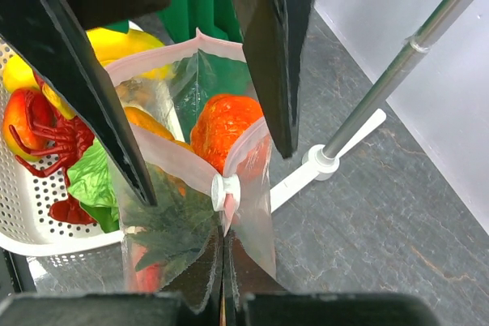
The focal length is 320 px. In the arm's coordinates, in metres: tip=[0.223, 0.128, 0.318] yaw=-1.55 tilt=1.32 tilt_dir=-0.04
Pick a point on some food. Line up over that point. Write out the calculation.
Food: at (27, 111)
Where the gripper would land: (224, 239)
Error right in the picture ≈ -0.212 m
Error up in the picture ≈ 0.231 m
Picture right, in the arm's axes = (cos(yaw), sin(yaw)) = (cos(-1.55), sin(-1.55)) = (0.021, -1.000)
Picture up, in the arm's axes = (-sin(yaw), cos(yaw)) = (1.000, 0.021)
Move = error right × picture right + error up × picture up = -0.212 × (0.021, -1.000) + 0.231 × (1.000, 0.021) = (0.227, 0.217) m
New position = tip + move = (0.223, 0.128) + (0.227, 0.217) = (0.450, 0.345) m
Length of the move = √(0.227² + 0.217²) = 0.314 m
Lined up to begin with (within 0.02 m)? 0.314 ≥ 0.02, so no
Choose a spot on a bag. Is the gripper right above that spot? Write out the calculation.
Bag: at (171, 235)
Where the gripper would land: (224, 239)
Error right in the picture ≈ -0.023 m
Error up in the picture ≈ 0.012 m
Picture right, in the arm's axes = (cos(yaw), sin(yaw)) = (cos(-1.55), sin(-1.55)) = (0.021, -1.000)
Picture up, in the arm's axes = (-sin(yaw), cos(yaw)) = (1.000, 0.021)
Move = error right × picture right + error up × picture up = -0.023 × (0.021, -1.000) + 0.012 × (1.000, 0.021) = (0.012, 0.023) m
New position = tip + move = (0.223, 0.128) + (0.012, 0.023) = (0.235, 0.151) m
Length of the move = √(0.012² + 0.023²) = 0.026 m
Lined up (within 0.02 m)? 0.026 ≥ 0.02, so no
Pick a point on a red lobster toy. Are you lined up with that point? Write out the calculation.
Red lobster toy: at (70, 135)
Where the gripper would land: (224, 239)
Error right in the picture ≈ -0.159 m
Error up in the picture ≈ 0.213 m
Picture right, in the arm's axes = (cos(yaw), sin(yaw)) = (cos(-1.55), sin(-1.55)) = (0.021, -1.000)
Picture up, in the arm's axes = (-sin(yaw), cos(yaw)) = (1.000, 0.021)
Move = error right × picture right + error up × picture up = -0.159 × (0.021, -1.000) + 0.213 × (1.000, 0.021) = (0.210, 0.163) m
New position = tip + move = (0.223, 0.128) + (0.210, 0.163) = (0.433, 0.291) m
Length of the move = √(0.210² + 0.163²) = 0.266 m
Lined up (within 0.02 m)? 0.266 ≥ 0.02, so no
